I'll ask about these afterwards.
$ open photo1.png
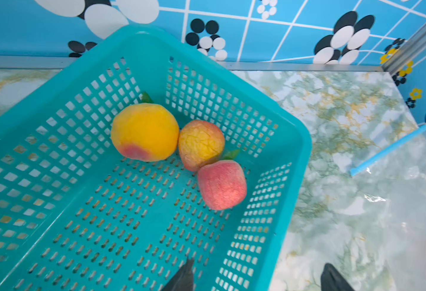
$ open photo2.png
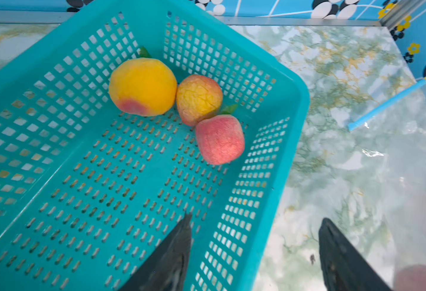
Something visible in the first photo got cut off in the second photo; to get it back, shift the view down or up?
up

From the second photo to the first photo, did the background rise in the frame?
no

